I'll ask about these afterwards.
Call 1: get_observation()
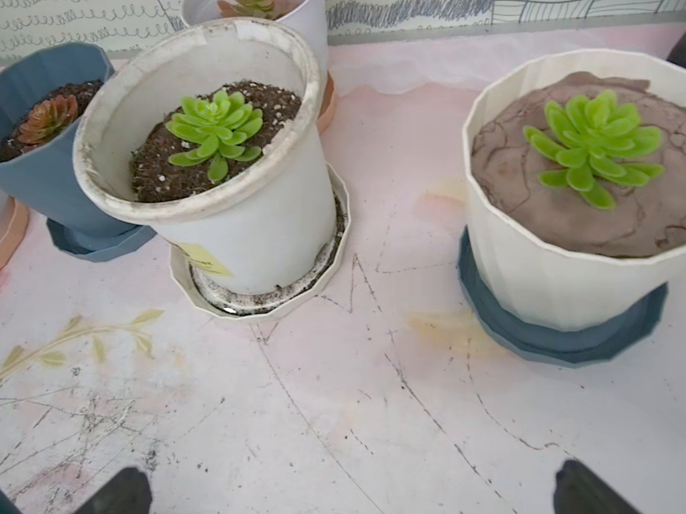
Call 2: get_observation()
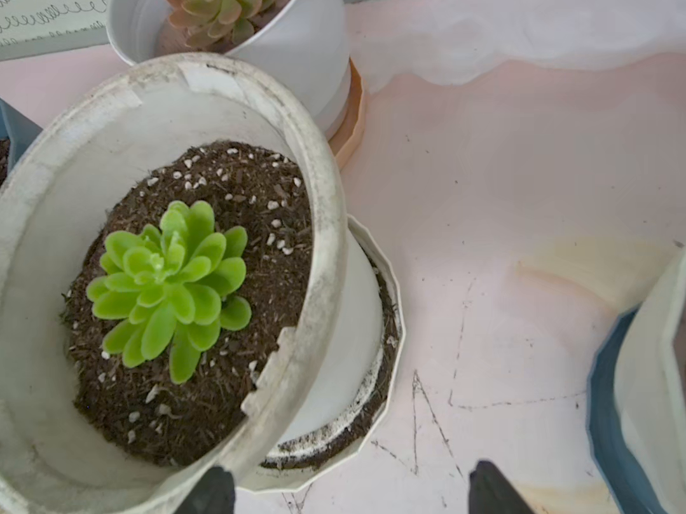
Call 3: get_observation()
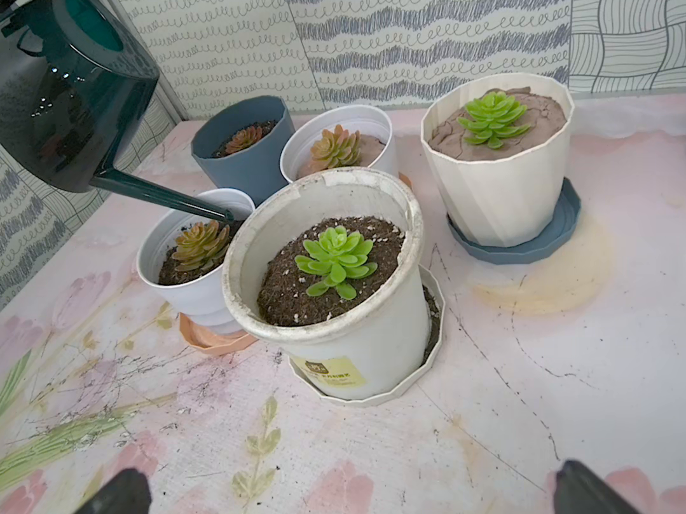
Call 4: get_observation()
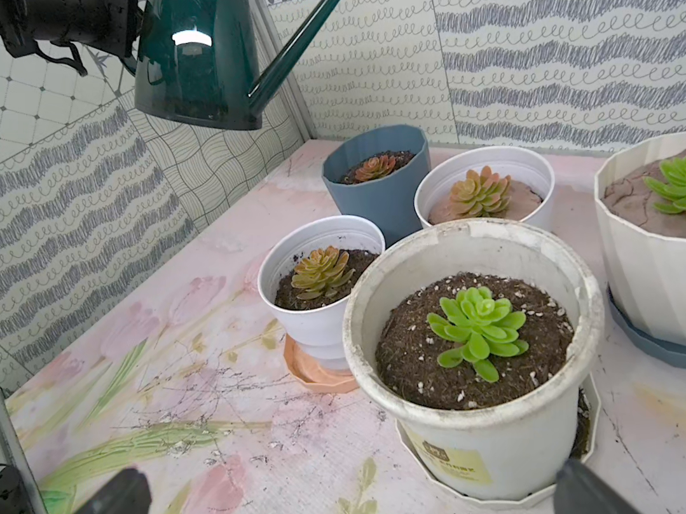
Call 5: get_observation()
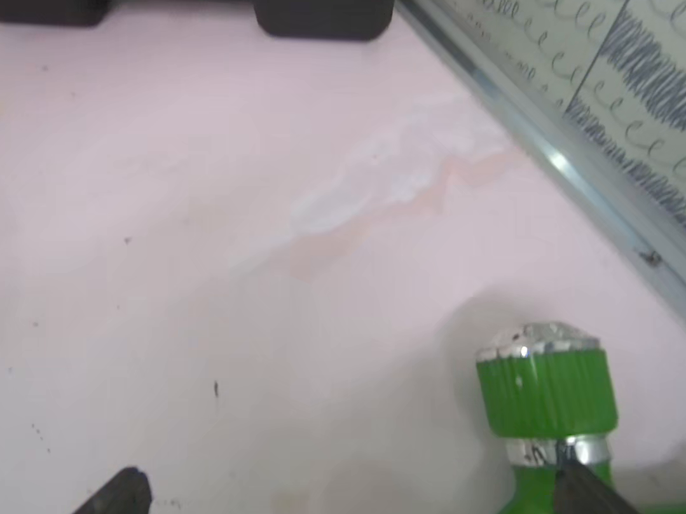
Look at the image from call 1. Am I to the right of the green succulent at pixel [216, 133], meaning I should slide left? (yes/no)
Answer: Yes.
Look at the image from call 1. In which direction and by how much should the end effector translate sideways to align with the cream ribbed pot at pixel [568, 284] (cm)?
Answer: Right by 11.3 cm.
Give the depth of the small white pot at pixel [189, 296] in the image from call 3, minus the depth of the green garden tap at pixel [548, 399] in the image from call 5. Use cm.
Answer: 28.1 cm.
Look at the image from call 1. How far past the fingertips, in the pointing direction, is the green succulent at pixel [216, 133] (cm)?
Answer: 21.9 cm.
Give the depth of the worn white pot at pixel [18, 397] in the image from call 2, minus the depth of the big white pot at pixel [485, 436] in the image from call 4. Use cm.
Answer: -7.0 cm.
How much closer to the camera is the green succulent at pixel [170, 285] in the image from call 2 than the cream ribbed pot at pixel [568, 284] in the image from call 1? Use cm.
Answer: 5.4 cm.
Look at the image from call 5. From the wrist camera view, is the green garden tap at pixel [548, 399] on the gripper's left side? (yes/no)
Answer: No.
